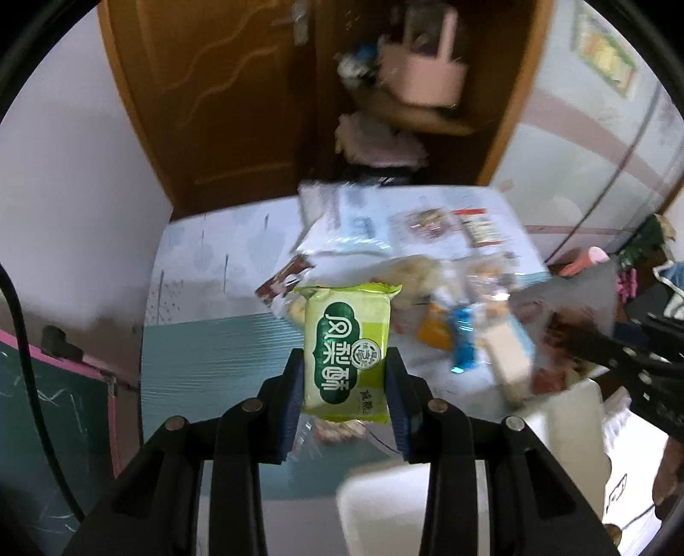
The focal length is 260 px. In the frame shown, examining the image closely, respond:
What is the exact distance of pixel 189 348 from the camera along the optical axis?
0.961 feet

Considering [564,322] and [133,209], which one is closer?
[564,322]

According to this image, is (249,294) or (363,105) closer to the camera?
(249,294)

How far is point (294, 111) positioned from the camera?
36.92 inches

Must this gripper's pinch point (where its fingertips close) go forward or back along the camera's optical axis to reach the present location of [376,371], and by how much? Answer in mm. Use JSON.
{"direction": "back", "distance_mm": 21}

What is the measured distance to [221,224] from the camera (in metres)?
0.391

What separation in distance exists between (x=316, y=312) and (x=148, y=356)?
0.316 m

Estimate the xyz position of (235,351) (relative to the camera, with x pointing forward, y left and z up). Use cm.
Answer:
(29.5, 12.6, -7.5)

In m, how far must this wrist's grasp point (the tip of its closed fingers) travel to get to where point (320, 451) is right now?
0.180

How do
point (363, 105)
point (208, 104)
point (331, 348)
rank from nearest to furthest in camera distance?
point (331, 348)
point (363, 105)
point (208, 104)

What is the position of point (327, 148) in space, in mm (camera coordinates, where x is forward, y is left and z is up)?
(1096, 59, 654)

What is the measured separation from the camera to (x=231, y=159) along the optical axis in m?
1.084

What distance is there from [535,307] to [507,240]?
0.320 m

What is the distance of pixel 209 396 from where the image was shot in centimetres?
26.6

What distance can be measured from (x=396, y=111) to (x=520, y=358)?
0.594 metres

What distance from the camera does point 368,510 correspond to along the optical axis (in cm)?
20.7

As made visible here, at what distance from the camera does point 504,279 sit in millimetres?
291

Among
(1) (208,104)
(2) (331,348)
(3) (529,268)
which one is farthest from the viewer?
(1) (208,104)

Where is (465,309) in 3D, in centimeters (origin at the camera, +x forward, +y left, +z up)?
(28.3, -14.6, -2.2)

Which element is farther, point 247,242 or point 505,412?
point 247,242

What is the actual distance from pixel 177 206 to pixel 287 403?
1.554 m

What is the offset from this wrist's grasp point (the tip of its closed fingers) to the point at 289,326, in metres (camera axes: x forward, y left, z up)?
(0.182, 0.061, -0.010)

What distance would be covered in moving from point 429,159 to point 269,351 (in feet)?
2.760

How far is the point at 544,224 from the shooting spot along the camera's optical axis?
0.824 meters

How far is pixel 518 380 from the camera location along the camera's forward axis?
26.4cm

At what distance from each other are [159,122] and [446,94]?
1.141 m

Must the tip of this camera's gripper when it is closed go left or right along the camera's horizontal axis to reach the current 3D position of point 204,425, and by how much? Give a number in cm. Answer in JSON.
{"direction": "left", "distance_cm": 4.5}
